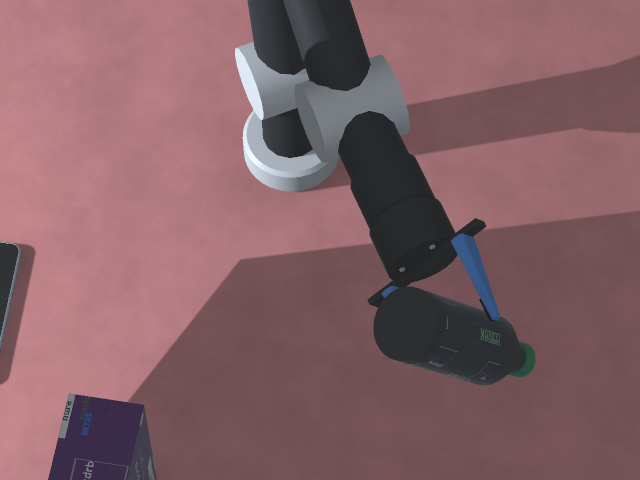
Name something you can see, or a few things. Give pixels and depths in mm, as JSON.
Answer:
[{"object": "bottle", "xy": [449, 337], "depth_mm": 2216}]

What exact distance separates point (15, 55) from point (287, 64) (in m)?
0.369

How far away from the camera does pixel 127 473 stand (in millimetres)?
2396

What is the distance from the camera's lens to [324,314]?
264.9cm

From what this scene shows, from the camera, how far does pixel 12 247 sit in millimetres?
2681

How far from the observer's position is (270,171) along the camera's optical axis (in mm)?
2689

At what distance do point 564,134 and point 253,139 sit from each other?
1.019 feet

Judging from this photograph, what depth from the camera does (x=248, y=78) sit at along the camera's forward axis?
8.504 ft

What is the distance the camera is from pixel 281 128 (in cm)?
264.8

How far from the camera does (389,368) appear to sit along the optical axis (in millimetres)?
2620

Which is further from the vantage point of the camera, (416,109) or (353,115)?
(416,109)

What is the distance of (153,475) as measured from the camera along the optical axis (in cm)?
254.5

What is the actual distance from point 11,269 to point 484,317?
59.1 cm

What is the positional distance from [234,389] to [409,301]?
0.432m

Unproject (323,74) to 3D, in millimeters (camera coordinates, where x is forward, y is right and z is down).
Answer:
(2371, 3, -142)

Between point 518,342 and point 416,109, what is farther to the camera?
point 416,109

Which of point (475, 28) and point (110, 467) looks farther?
point (475, 28)

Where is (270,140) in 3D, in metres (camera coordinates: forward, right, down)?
(2.681, -0.048, -0.097)
